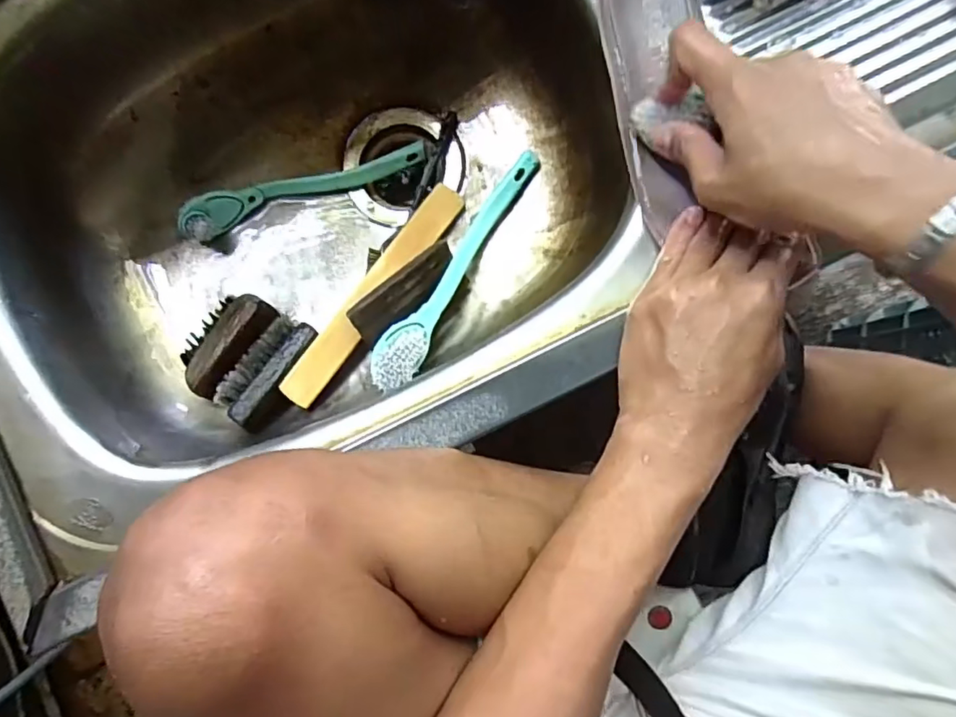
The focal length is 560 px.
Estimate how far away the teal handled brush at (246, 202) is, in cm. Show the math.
Edge pixels: (177, 228), (424, 141)
Real size across the view: about 23.6 cm
Size in the image = sqrt((424 - 177)^2 + (228 - 141)^2) = 262 px
Distance from the camera = focal length * real size / size in the image = 560 * 23.6 / 262 = 50.4 cm
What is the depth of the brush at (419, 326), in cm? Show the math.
Edge pixels: (539, 168), (373, 385)
Real size across the view: about 22.9 cm
Size in the image = sqrt((539 - 373)^2 + (385 - 168)^2) = 273 px
Distance from the camera = focal length * real size / size in the image = 560 * 22.9 / 273 = 47.0 cm
